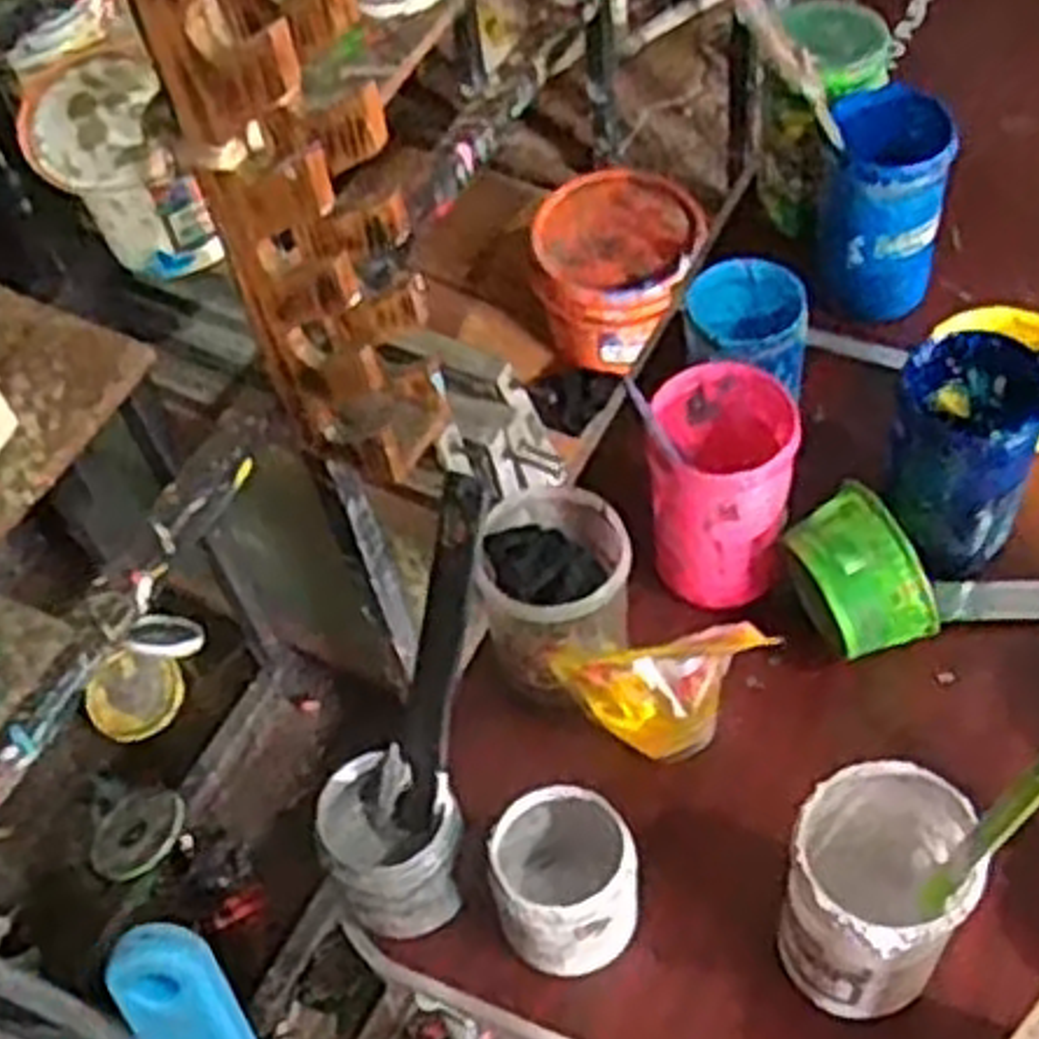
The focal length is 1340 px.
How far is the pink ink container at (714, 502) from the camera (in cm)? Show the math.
Edge pixels: (724, 361), (724, 613)
True span ≈ 16.8 cm
Apparent span = 613 − 361 = 252 px
Distance from the camera = focal length × true span / apparent span = 1340 × 16.8 / 252 = 89.3 cm
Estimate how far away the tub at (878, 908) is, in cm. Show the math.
Edge pixels: (880, 759), (880, 1020)
True span ≈ 14.6 cm
Apparent span = 1020 − 759 = 261 px
Distance from the camera = focal length × true span / apparent span = 1340 × 14.6 / 261 = 75.0 cm
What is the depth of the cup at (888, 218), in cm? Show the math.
Edge pixels: (899, 80), (866, 325)
True span ≈ 19.1 cm
Apparent span = √((899 − 866)² + (325 − 80)²) = 247 px
Distance from the camera = focal length × true span / apparent span = 1340 × 19.1 / 247 = 103.6 cm
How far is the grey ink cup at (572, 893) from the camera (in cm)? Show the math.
Edge pixels: (563, 785), (563, 978)
True span ≈ 11.4 cm
Apparent span = 978 − 785 = 193 px
Distance from the camera = focal length × true span / apparent span = 1340 × 11.4 / 193 = 79.2 cm
